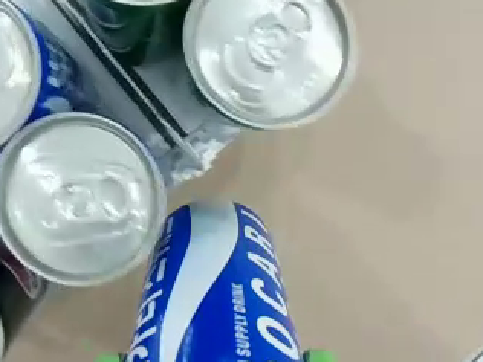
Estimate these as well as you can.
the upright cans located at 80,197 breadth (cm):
5.1
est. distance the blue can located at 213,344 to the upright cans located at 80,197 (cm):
6.5
